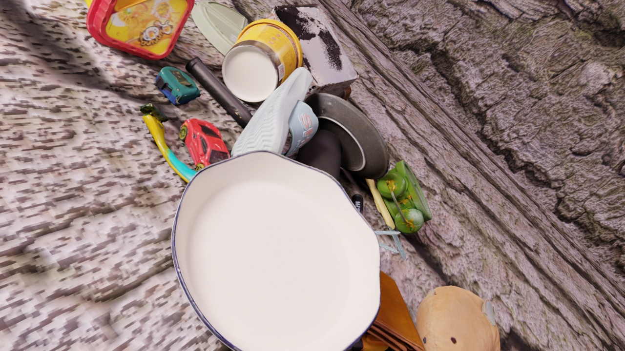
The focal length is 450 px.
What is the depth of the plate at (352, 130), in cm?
72.7
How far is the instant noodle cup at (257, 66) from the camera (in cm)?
73.9
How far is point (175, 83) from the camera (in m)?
0.580
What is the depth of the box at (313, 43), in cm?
91.0
